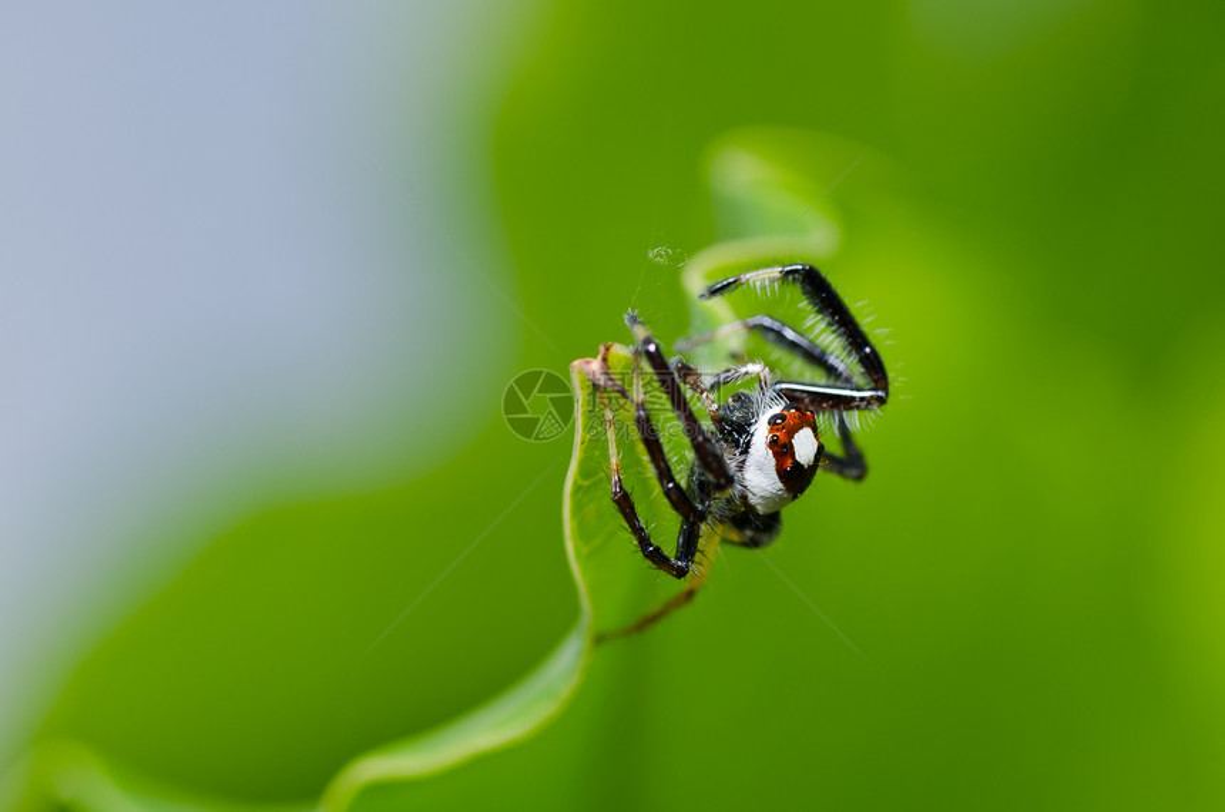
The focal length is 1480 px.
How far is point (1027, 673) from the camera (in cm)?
4.5
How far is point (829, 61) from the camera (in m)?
0.054
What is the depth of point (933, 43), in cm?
5.4
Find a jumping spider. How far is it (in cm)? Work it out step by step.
Pixel: (745, 425)
Edge pixels: (606, 636), (845, 305)
Apparent size = √((845 - 606)² + (636 - 305)²) = 408 px
Physical size ≈ 1.3 cm
Distance from the camera = focal length × physical size / apparent size = 1480 × 1.3 / 408 = 4.7 cm
